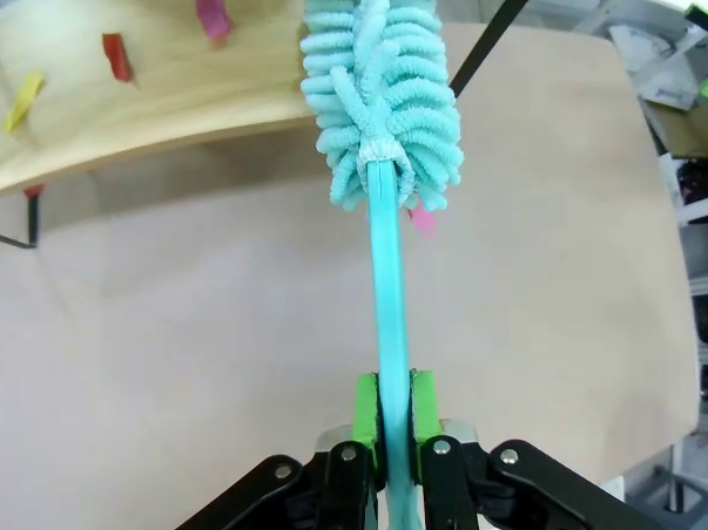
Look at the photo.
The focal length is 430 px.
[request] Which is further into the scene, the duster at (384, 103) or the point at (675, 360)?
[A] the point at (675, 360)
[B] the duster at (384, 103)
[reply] A
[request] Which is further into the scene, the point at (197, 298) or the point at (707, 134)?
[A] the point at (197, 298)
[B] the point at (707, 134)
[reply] B
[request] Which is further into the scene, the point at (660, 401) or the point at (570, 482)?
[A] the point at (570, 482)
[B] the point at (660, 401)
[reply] B
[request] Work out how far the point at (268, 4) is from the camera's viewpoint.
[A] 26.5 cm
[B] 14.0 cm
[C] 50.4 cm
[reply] A
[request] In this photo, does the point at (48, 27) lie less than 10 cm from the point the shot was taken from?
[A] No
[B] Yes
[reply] A
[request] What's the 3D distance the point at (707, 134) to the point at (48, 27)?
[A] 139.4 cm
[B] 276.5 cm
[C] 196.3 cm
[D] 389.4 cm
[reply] B
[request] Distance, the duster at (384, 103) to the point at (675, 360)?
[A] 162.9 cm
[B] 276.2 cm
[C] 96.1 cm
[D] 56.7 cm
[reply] D
